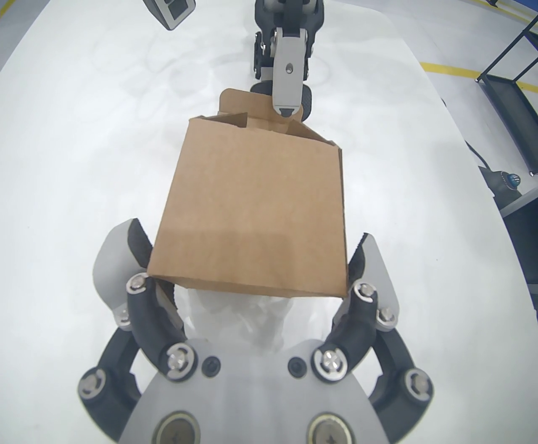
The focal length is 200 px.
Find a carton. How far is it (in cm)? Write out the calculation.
Location: (255, 210)
Edge pixels: (171, 185), (343, 200)
Size in pixels = √((343 - 171)² + (200 - 185)²) = 173 px
Actual size ≈ 8.3 cm
Depth = focal length · actual size / size in pixels = 200 · 8.3 / 173 = 9.6 cm
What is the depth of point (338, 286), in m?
0.085
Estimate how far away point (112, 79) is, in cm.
21.3
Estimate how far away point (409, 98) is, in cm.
26.6
